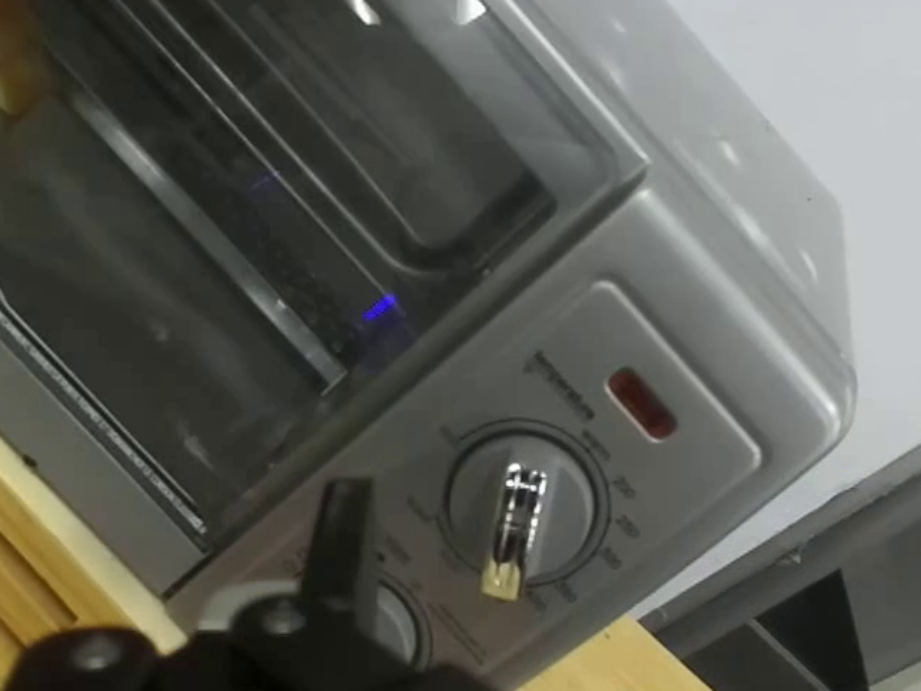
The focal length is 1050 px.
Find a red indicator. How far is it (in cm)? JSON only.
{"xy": [641, 405], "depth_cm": 25.1}
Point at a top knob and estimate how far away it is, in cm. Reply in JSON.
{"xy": [518, 510], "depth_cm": 24.6}
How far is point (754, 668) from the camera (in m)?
2.539
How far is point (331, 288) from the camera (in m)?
0.403
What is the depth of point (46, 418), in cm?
28.0
